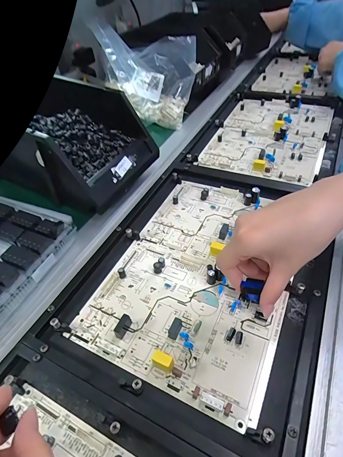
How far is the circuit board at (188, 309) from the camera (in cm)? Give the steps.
Endpoints: (69, 325), (257, 426)
Physical size ~ 25.9 cm
Size in the image = sqrt((257 - 69)**2 + (426 - 325)**2) = 213 px
Focal length ~ 280 px
Distance from the camera = focal length * physical size / size in the image = 280 * 25.9 / 213 = 34.0 cm
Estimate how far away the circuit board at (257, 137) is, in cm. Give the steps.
Endpoints: (208, 141), (321, 165)
Physical size ~ 22.1 cm
Size in the image = sqrt((321 - 208)**2 + (165 - 141)**2) = 116 px
Distance from the camera = focal length * physical size / size in the image = 280 * 22.1 / 116 = 53.3 cm
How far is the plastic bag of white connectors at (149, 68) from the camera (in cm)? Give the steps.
Endpoints: (91, 22), (178, 129)
Physical size ~ 27.6 cm
Size in the image = sqrt((178 - 91)**2 + (129 - 22)**2) = 138 px
Distance from the camera = focal length * physical size / size in the image = 280 * 27.6 / 138 = 56.0 cm
